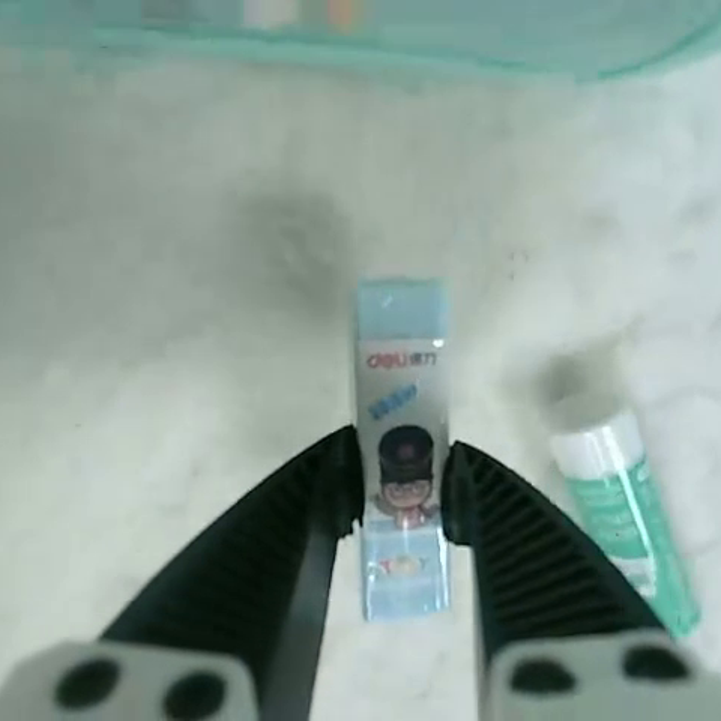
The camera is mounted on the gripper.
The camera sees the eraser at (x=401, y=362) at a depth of 5 inches.
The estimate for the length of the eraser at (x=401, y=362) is 3 inches.
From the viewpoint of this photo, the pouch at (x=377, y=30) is 6 inches away.
